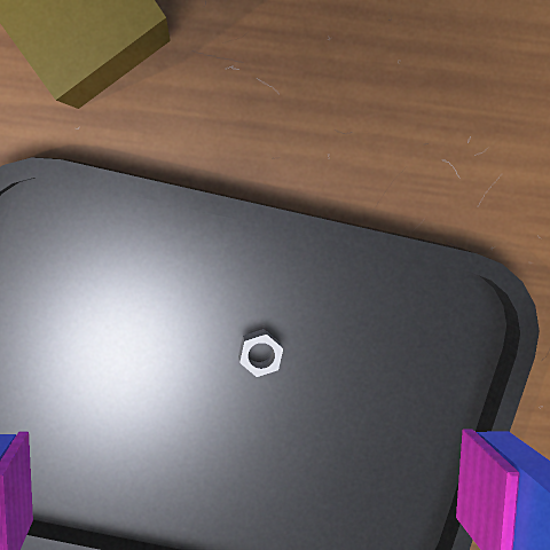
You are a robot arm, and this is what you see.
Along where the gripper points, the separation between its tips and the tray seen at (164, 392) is 15.6 cm.
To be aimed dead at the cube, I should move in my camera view up.
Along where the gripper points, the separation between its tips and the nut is 15.0 cm.
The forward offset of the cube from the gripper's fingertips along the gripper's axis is 11.2 cm.
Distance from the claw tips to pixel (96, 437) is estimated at 17.5 cm.
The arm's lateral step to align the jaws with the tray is 1.9 cm to the left.
